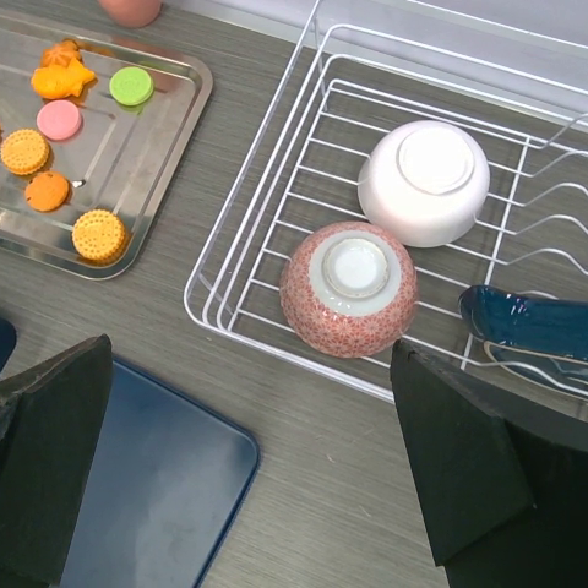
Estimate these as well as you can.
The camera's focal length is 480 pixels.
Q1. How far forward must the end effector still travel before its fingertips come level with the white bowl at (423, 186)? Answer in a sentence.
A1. Along the gripper's pointing direction, the white bowl at (423, 186) lies ahead of the fingertips by 22.4 centimeters.

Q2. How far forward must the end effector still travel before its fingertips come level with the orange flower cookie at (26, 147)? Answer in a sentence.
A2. Along the gripper's pointing direction, the orange flower cookie at (26, 147) lies ahead of the fingertips by 33.3 centimeters.

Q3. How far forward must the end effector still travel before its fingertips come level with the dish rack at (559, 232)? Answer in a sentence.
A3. Along the gripper's pointing direction, the dish rack at (559, 232) lies ahead of the fingertips by 23.9 centimeters.

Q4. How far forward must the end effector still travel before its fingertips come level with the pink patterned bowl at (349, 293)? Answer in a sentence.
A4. Along the gripper's pointing direction, the pink patterned bowl at (349, 293) lies ahead of the fingertips by 14.5 centimeters.

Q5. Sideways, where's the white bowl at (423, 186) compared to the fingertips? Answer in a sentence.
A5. Compared with the fingertips, the white bowl at (423, 186) sits off to the side by 13.2 centimeters to the right.

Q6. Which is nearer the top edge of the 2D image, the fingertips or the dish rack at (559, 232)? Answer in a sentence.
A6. The dish rack at (559, 232) is nearer the top of the 2D image than the fingertips.

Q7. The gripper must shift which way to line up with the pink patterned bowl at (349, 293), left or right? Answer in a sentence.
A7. Relative to the gripper, the pink patterned bowl at (349, 293) is on the right.

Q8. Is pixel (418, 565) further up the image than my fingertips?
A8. No.

